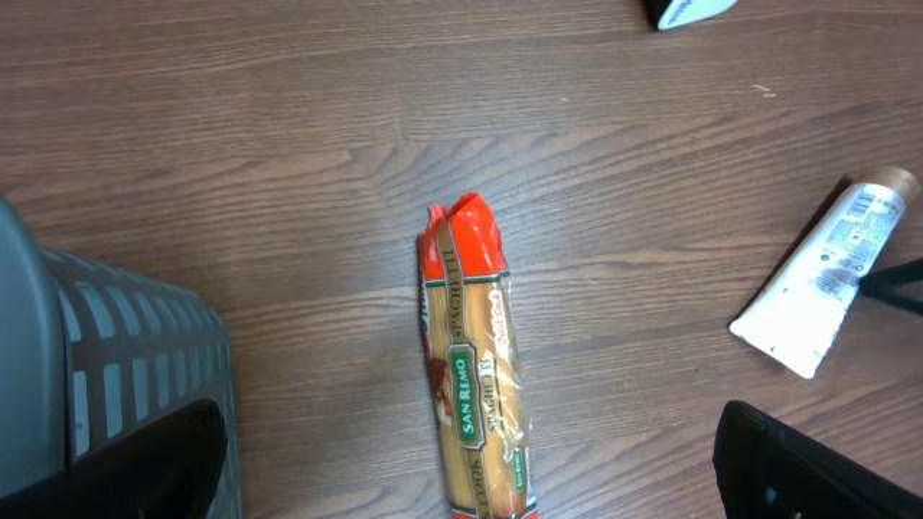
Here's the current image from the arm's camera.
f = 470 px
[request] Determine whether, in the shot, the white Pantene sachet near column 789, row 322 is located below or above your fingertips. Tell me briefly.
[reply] In the shot, the white Pantene sachet near column 789, row 322 is above the fingertips.
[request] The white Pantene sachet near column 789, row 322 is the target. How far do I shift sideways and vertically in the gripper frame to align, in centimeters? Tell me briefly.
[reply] Shift 29.7cm right and 16.5cm down.
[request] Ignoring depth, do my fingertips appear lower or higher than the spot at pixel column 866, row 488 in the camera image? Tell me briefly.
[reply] In the camera image, the fingertips appear higher than the spot at pixel column 866, row 488.
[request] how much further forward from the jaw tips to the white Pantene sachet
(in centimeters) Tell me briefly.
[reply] Roughly 28.6cm ahead of the tips.
